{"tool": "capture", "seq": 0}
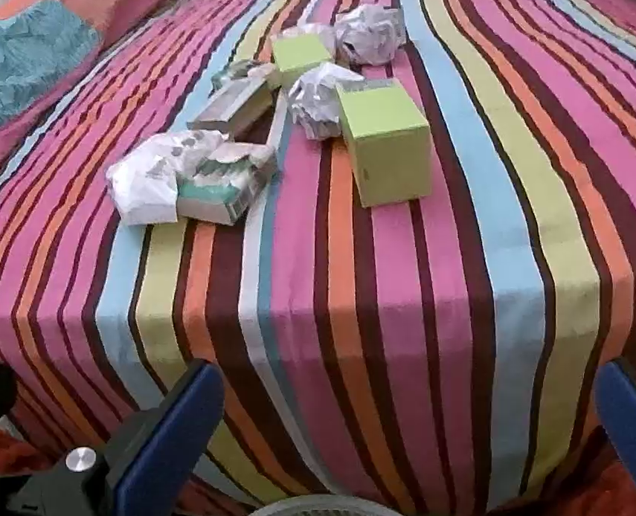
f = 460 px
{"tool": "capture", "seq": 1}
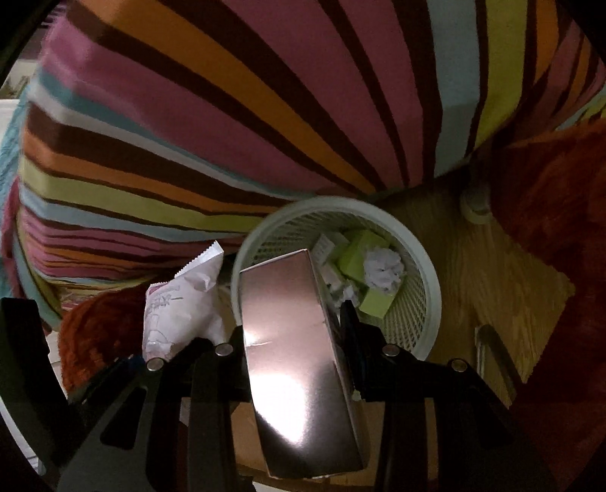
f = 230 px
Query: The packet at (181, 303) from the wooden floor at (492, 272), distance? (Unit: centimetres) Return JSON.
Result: {"estimate_cm": 50.1}
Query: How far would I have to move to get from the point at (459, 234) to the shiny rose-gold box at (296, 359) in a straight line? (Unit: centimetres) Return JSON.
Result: {"estimate_cm": 43.4}
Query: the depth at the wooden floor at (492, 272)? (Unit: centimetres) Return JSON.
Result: {"estimate_cm": 35.3}
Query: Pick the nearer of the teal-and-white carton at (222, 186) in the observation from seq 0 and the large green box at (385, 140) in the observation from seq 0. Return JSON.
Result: {"estimate": "large green box"}
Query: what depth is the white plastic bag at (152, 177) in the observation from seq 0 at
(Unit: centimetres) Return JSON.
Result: {"estimate_cm": 31.1}
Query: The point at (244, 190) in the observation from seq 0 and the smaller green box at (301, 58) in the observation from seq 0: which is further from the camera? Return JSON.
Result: {"estimate": "smaller green box at (301, 58) in the observation from seq 0"}
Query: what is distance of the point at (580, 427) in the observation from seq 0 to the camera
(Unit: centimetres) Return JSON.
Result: {"estimate_cm": 29.8}
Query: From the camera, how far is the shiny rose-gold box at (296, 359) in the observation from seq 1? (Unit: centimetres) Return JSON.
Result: {"estimate_cm": 6.6}
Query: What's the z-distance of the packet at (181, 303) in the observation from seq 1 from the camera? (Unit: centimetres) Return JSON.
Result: {"estimate_cm": 13.1}
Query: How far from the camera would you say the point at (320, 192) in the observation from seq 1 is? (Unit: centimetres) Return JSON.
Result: {"estimate_cm": 21.7}
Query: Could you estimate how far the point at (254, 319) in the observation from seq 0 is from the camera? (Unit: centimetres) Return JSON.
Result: {"estimate_cm": 27.4}
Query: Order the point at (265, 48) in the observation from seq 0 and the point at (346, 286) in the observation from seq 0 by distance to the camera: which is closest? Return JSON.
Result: {"estimate": "point at (346, 286) in the observation from seq 0"}
